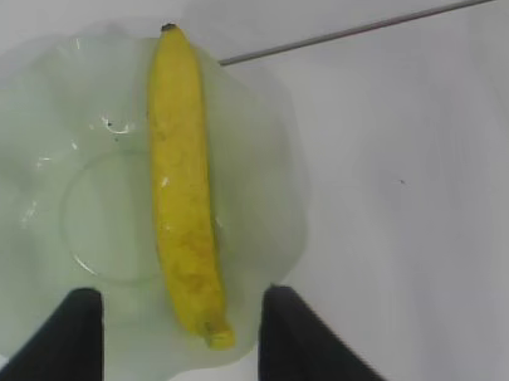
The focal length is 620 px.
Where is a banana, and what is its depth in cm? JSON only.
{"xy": [176, 108], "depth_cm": 38.5}
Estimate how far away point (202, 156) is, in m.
0.390
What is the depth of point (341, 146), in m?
0.439
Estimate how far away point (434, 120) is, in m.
0.445
